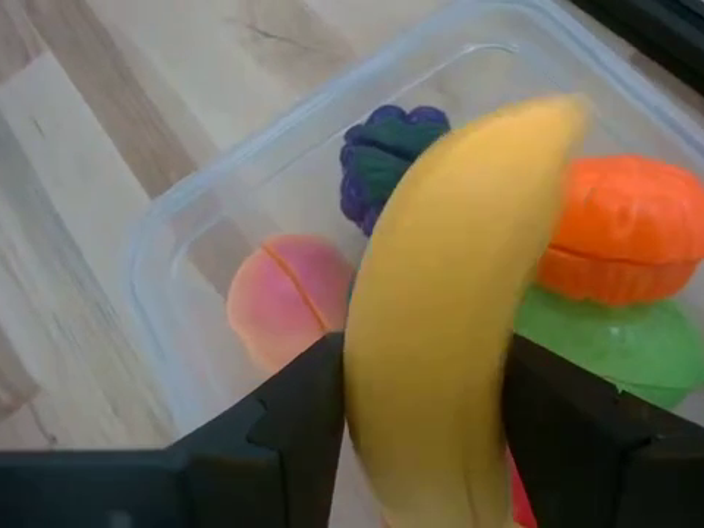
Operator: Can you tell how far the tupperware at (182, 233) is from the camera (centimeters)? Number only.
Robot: 23.7
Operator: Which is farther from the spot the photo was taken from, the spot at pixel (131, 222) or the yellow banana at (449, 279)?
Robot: spot at pixel (131, 222)
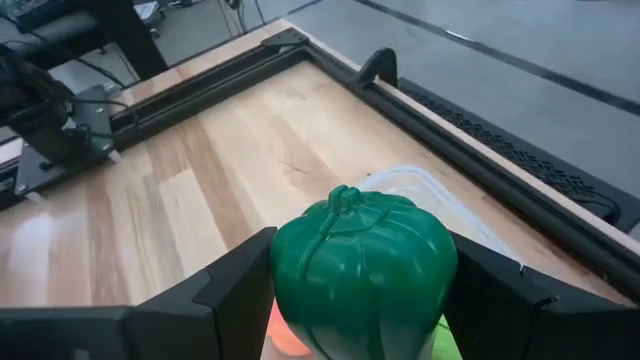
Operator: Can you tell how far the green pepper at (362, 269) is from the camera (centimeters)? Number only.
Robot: 7.1
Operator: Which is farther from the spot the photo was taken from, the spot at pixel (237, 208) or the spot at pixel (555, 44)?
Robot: spot at pixel (555, 44)
